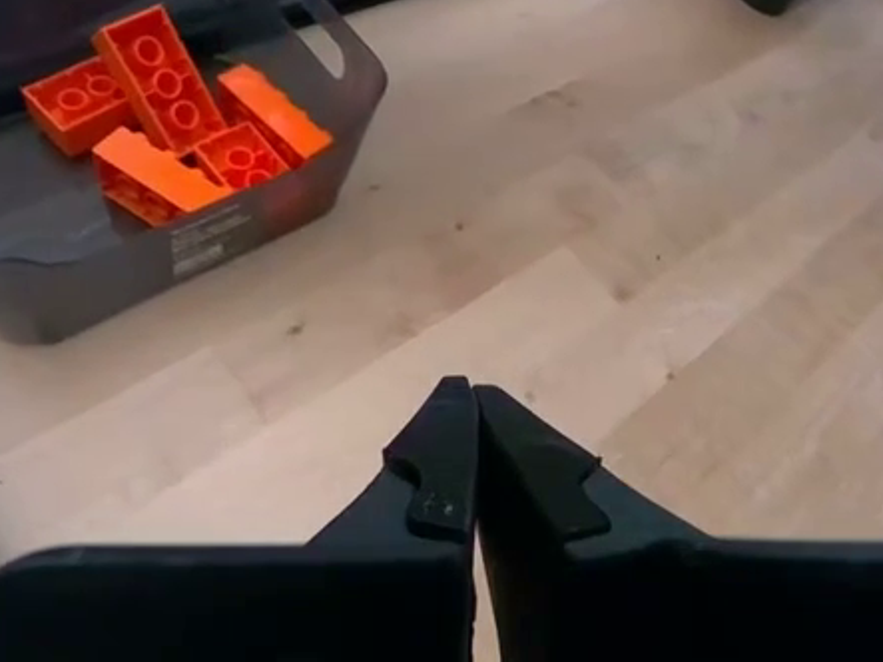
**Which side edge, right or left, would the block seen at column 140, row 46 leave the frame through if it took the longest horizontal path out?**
right

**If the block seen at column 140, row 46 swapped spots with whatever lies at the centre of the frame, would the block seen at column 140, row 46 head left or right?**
right

